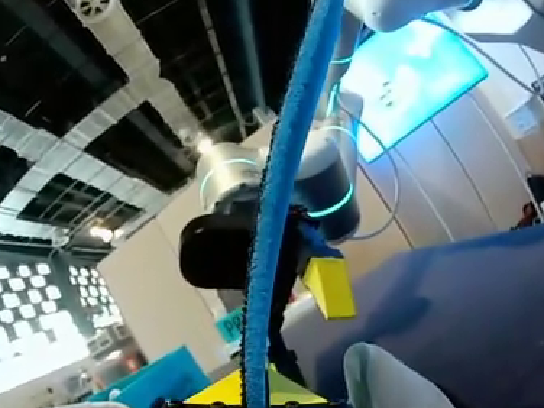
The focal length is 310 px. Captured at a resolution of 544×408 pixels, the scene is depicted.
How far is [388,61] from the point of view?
5.671ft

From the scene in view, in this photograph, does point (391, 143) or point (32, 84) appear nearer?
point (391, 143)

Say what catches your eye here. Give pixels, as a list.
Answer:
- insole (281, 204)

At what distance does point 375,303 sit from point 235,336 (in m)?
1.24

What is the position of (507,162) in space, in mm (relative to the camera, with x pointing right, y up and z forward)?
(2032, 455, 2073)

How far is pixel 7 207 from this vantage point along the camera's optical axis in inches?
186.53

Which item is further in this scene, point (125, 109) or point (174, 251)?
point (125, 109)

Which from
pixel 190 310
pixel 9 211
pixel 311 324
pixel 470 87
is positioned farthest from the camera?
pixel 9 211

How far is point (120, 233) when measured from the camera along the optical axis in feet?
23.82

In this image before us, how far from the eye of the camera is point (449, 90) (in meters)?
1.56

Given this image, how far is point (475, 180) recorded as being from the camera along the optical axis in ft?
6.97

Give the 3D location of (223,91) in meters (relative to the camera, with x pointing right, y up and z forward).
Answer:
(-1.032, 2.516, 6.429)

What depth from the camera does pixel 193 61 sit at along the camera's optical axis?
17.767ft

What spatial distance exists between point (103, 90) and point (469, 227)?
579.4 cm

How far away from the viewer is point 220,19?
476.6 centimetres

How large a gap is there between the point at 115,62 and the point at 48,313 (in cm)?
576.0

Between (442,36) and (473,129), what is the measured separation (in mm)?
970

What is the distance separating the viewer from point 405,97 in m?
1.70
